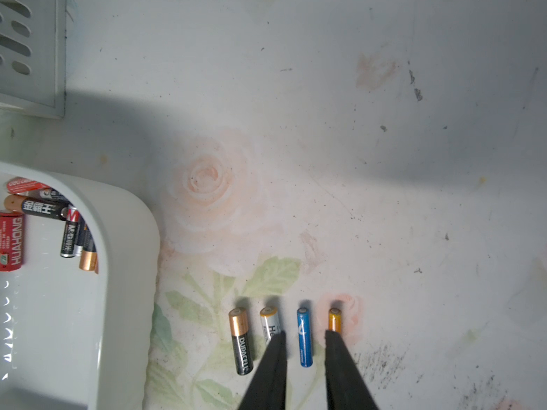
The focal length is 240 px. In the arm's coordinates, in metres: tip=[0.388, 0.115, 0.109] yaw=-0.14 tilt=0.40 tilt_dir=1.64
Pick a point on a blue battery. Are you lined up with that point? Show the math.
Blue battery: pixel (302, 313)
Where the gripper would land: (310, 263)
Error right in the image ~ -0.005 m
Error up in the image ~ -0.036 m
Image right, in the arm's axes = (cos(yaw), sin(yaw)) = (cos(-0.14), sin(-0.14)) = (0.990, -0.140)
Image up, in the arm's axes = (-sin(yaw), cos(yaw)) = (0.140, 0.990)
Move = error right * image right + error up * image up = -0.005 * (0.990, -0.140) + (-0.036) * (0.140, 0.990) = (-0.010, -0.035) m
Goal = tip + move = (0.388, 0.115) + (-0.010, -0.035) = (0.378, 0.080) m
Length of the move = sqrt((-0.010)**2 + (-0.035)**2) = 0.036 m
Lined up (within 0.02 m)? 0.036 >= 0.02, so no
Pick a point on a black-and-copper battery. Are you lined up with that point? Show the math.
Black-and-copper battery: pixel (239, 327)
Where the gripper would land: (310, 263)
Error right in the image ~ -0.056 m
Error up in the image ~ -0.047 m
Image right, in the arm's axes = (cos(yaw), sin(yaw)) = (cos(-0.14), sin(-0.14)) = (0.990, -0.140)
Image up, in the arm's axes = (-sin(yaw), cos(yaw)) = (0.140, 0.990)
Move = error right * image right + error up * image up = -0.056 * (0.990, -0.140) + (-0.047) * (0.140, 0.990) = (-0.062, -0.039) m
Goal = tip + move = (0.388, 0.115) + (-0.062, -0.039) = (0.326, 0.076) m
Length of the move = sqrt((-0.062)**2 + (-0.039)**2) = 0.073 m
Lined up (within 0.02 m)? 0.073 >= 0.02, so no
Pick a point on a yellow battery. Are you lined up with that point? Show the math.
Yellow battery: pixel (335, 313)
Where the gripper would land: (310, 263)
Error right in the image ~ 0.021 m
Error up in the image ~ -0.035 m
Image right, in the arm's axes = (cos(yaw), sin(yaw)) = (cos(-0.14), sin(-0.14)) = (0.990, -0.140)
Image up, in the arm's axes = (-sin(yaw), cos(yaw)) = (0.140, 0.990)
Move = error right * image right + error up * image up = 0.021 * (0.990, -0.140) + (-0.035) * (0.140, 0.990) = (0.016, -0.038) m
Goal = tip + move = (0.388, 0.115) + (0.016, -0.038) = (0.404, 0.077) m
Length of the move = sqrt(0.016**2 + (-0.038)**2) = 0.041 m
Lined up (within 0.02 m)? 0.041 >= 0.02, so no
